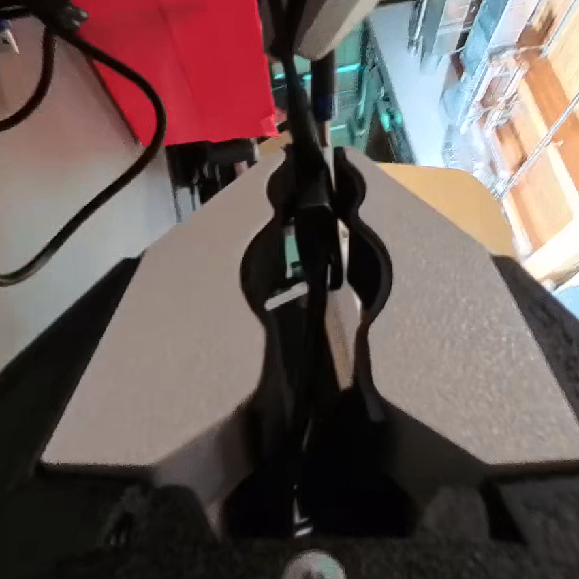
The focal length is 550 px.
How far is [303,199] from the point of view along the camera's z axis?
12.1 centimetres

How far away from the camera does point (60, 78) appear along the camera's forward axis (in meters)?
0.263

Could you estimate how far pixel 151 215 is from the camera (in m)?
0.405

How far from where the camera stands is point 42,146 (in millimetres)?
226

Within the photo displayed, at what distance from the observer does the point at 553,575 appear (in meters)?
0.053

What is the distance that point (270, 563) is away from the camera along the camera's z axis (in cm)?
5.6

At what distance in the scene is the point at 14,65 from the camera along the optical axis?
0.703ft
